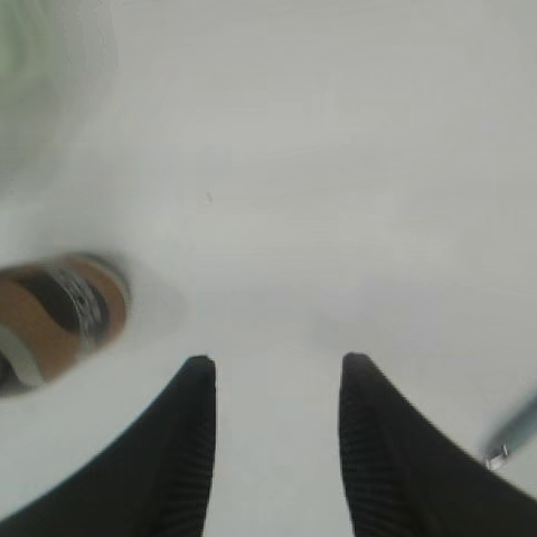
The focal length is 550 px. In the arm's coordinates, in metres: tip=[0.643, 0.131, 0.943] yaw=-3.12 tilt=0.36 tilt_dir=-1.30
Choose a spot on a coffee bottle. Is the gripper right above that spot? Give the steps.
Coffee bottle: pixel (17, 327)
Where the gripper would land: (303, 302)
Offset right in the image: about -0.106 m
Offset up in the image: about 0.000 m
Image right, in the arm's axes = (cos(yaw), sin(yaw)) = (cos(-3.12), sin(-3.12)) = (-1.000, -0.022)
Image up, in the arm's axes = (-sin(yaw), cos(yaw)) = (0.022, -1.000)
Move = offset right * image right + offset up * image up = -0.106 * (-1.000, -0.022) + 0.000 * (0.022, -1.000) = (0.106, 0.002) m
Goal = tip + move = (0.643, 0.131) + (0.106, 0.002) = (0.749, 0.133) m
Distance to move = sqrt(0.106^2 + 0.002^2) = 0.106 m
Lined up (within 0.02 m)? 0.106 >= 0.02, so no
